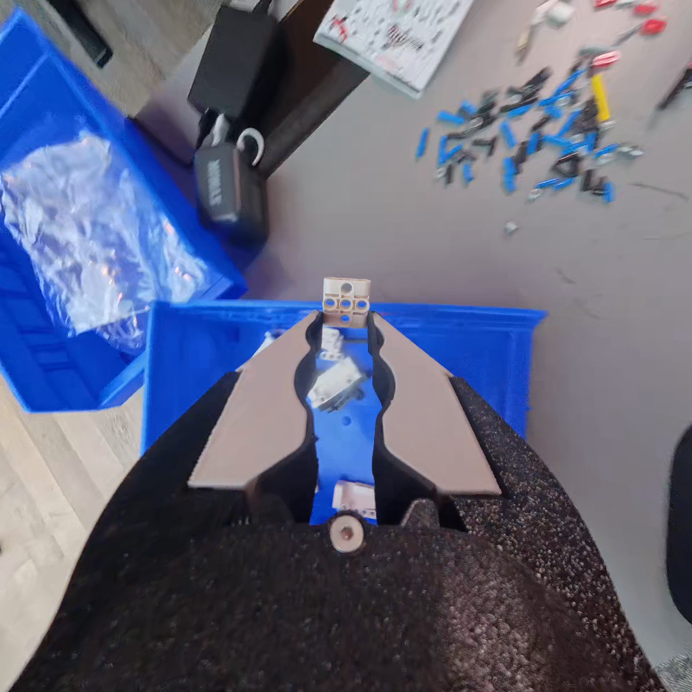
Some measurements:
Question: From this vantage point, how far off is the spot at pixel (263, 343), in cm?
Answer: 30.6

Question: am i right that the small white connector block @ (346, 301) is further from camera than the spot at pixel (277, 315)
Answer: No.

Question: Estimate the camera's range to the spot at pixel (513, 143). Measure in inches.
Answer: 10.4

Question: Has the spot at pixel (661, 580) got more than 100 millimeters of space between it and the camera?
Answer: Yes.

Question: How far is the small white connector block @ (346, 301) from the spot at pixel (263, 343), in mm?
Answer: 186

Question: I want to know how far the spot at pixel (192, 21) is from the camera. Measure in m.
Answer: 1.127

